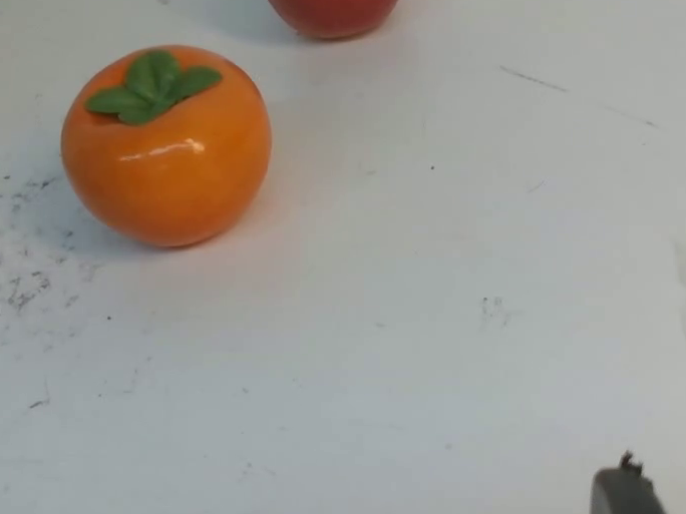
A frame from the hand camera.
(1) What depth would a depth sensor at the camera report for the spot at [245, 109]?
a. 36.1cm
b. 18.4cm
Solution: a
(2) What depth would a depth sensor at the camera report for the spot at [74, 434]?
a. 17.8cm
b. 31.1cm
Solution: b
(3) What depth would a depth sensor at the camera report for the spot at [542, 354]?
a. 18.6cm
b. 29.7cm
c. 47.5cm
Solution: b
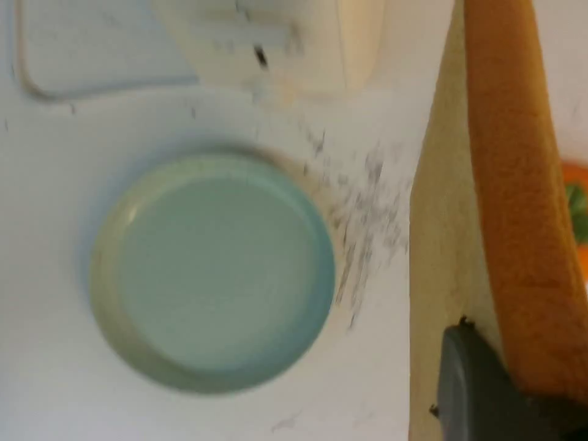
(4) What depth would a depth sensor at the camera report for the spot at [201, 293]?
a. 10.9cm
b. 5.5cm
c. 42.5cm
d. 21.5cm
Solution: c
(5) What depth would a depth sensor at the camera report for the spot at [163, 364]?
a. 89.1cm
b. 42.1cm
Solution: b
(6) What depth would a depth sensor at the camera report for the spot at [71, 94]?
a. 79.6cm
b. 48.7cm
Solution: b
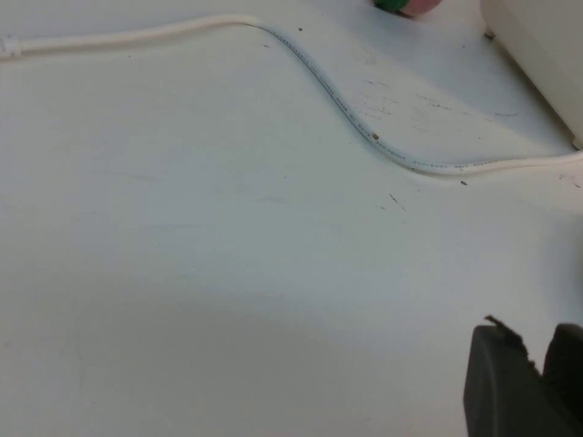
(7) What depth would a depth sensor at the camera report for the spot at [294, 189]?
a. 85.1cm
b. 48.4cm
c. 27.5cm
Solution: c
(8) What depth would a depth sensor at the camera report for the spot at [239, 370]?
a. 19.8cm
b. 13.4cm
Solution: a
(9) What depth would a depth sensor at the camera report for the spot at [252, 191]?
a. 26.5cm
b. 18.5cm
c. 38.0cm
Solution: a
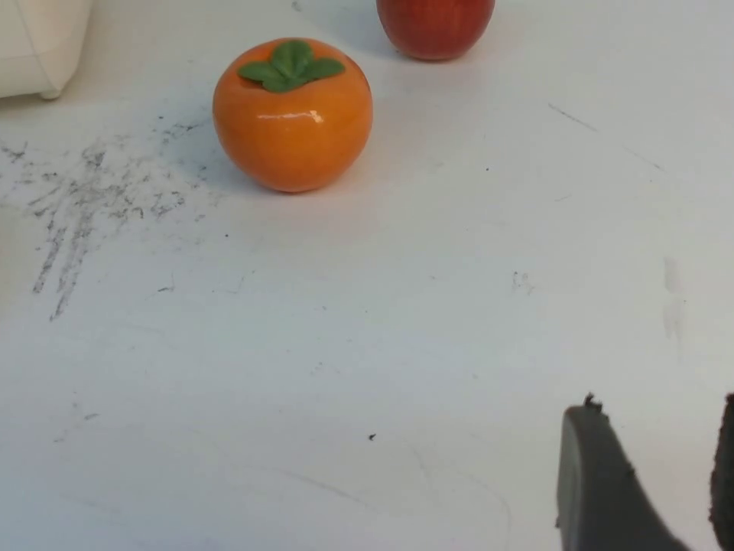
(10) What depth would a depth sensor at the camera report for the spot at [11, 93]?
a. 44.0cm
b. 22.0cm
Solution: a
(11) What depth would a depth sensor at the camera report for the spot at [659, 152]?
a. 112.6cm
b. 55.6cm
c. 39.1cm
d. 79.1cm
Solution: c
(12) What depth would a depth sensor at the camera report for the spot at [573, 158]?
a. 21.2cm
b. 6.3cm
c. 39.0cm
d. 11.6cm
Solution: c
